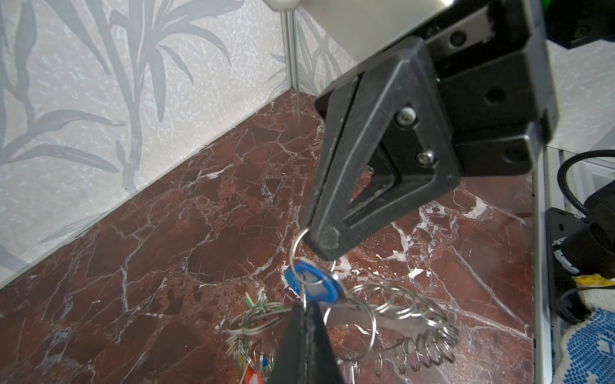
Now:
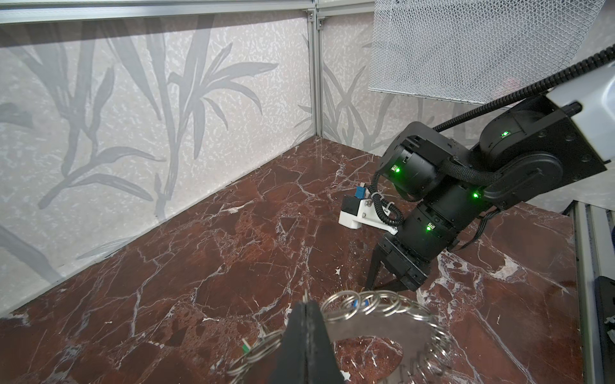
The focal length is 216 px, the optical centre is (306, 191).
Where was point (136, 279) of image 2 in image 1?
[118, 256]
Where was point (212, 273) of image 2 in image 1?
[201, 241]
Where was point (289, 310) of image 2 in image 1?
[285, 267]
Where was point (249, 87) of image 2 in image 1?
[213, 31]
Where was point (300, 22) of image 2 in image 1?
out of view
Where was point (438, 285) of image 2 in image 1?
[419, 229]
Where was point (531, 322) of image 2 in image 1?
[496, 251]
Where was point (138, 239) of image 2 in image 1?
[109, 214]
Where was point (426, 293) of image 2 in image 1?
[409, 237]
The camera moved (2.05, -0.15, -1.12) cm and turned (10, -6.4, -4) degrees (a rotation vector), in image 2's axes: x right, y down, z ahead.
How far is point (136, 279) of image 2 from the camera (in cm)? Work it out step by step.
Same point in image 1: (118, 256)
Lens distortion: small
With the camera's turn undone = (118, 256) rotated by (-10, 6.4, 4) degrees = (142, 279)
Disparity in x = 142 − 136 = 6 px, too small to triangulate
Estimated depth ≈ 40.8 cm
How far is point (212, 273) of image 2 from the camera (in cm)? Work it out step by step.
Same point in image 1: (201, 241)
Lens distortion: small
With the camera's turn undone = (201, 241) rotated by (-10, 6.4, 4) degrees = (220, 272)
Disparity in x = 220 − 212 = 8 px, too small to triangulate
Estimated depth ≈ 40.7 cm
